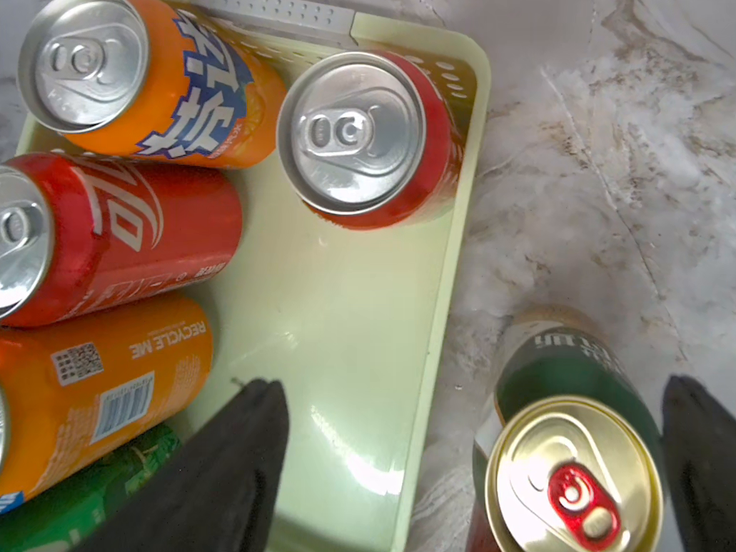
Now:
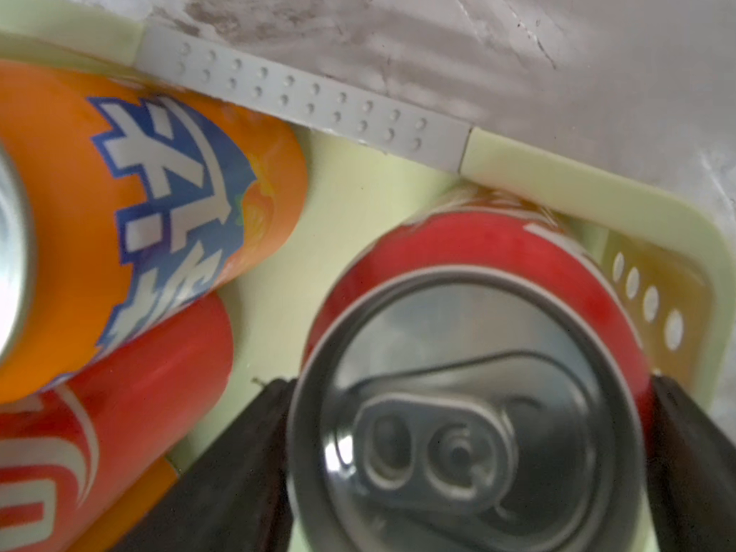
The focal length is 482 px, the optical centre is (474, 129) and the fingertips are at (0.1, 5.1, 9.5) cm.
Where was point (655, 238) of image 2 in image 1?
[448, 54]
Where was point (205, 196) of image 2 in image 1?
[224, 69]
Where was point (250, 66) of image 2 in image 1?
out of view
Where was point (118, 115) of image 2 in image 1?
[183, 15]
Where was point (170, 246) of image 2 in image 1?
[206, 82]
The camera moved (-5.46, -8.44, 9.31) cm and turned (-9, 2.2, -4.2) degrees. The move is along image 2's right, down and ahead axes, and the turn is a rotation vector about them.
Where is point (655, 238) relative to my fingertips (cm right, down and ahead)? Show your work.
Match in image 1: (448, 54)
Lens distortion: small
Corrected for the turn = (448, 54) rotated by (9, -2.2, 4.2) degrees = (437, -29)
Parallax in y = -29 - 238 = -267 px
Pixels from centre = -29 - 129 = -158 px
Depth = (focal length * move down - pixels from centre * move ahead) / parallax = (482 * (-8.44) - (-158) * 9.31) / (-267) = (-4068.08 - (-1470.98)) / (-267) = -2597.1 / (-267) = 9.7 cm
Right of the camera = (x - centre x) * depth / focal length = (655 - 474) * 9.7 / 482 = 3.6 cm
Down from the camera = (y - centre y) * depth / focal length = (238 - 129) * 9.7 / 482 = 2.2 cm
Offset = (right, down, depth) - fingertips = (3.6, 2.2, 9.7) - (0.1, 5.1, 9.5) = (3.5, -2.9, 0.2) cm
Between the fingers? no
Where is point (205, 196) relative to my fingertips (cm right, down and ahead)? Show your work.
Match in image 1: (224, 69)
Lens distortion: small
Corrected for the turn = (224, 69) rotated by (9, -2.2, 4.2) degrees = (199, -32)
Parallax in y = -32 - 196 = -228 px
Pixels from centre = -32 - 129 = -161 px
Depth = (focal length * move down - pixels from centre * move ahead) / parallax = (482 * (-8.44) - (-161) * 9.31) / (-228) = (-4068.08 - (-1498.91)) / (-228) = -2569.17 / (-228) = 11.3 cm
Right of the camera = (x - centre x) * depth / focal length = (205 - 474) * 11.3 / 482 = -6.3 cm
Down from the camera = (y - centre y) * depth / focal length = (196 - 129) * 11.3 / 482 = 1.6 cm
Offset = (right, down, depth) - fingertips = (-6.3, 1.6, 11.3) - (0.1, 5.1, 9.5) = (-6.4, -3.5, 1.8) cm
Between the fingers? no
